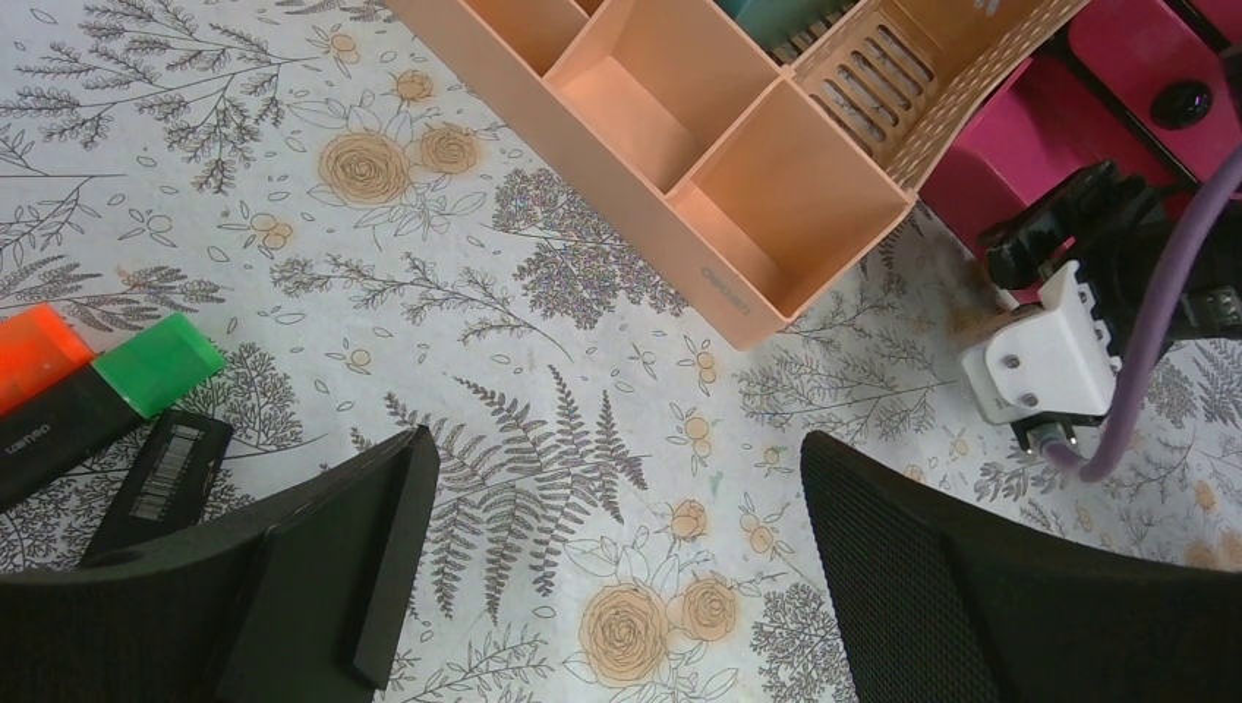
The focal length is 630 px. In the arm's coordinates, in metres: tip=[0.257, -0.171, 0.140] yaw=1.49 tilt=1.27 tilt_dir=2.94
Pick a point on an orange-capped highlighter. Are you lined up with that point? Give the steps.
Orange-capped highlighter: pixel (44, 352)
Where the gripper would land if lowered straight down: (504, 510)
Error right in the picture ≈ -0.163 m
Error up in the picture ≈ 0.041 m
Picture right, in the arm's axes = (cos(yaw), sin(yaw)) = (cos(1.49), sin(1.49)) = (0.081, 0.997)
Picture up, in the arm's axes = (-sin(yaw), cos(yaw)) = (-0.997, 0.081)
Move = error right × picture right + error up × picture up = -0.163 × (0.081, 0.997) + 0.041 × (-0.997, 0.081) = (-0.054, -0.159) m
New position = tip + move = (0.257, -0.171) + (-0.054, -0.159) = (0.203, -0.330) m
Length of the move = √((-0.054)² + (-0.159)²) = 0.168 m
Lined up (within 0.02 m)? 0.168 ≥ 0.02, so no
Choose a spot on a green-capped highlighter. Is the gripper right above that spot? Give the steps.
Green-capped highlighter: pixel (126, 387)
Where the gripper would land if lowered straight down: (504, 510)
Error right in the picture ≈ -0.137 m
Error up in the picture ≈ 0.031 m
Picture right, in the arm's axes = (cos(yaw), sin(yaw)) = (cos(1.49), sin(1.49)) = (0.081, 0.997)
Picture up, in the arm's axes = (-sin(yaw), cos(yaw)) = (-0.997, 0.081)
Move = error right × picture right + error up × picture up = -0.137 × (0.081, 0.997) + 0.031 × (-0.997, 0.081) = (-0.042, -0.134) m
New position = tip + move = (0.257, -0.171) + (-0.042, -0.134) = (0.215, -0.305) m
Length of the move = √((-0.042)² + (-0.134)²) = 0.140 m
Lined up (within 0.02 m)? 0.140 ≥ 0.02, so no
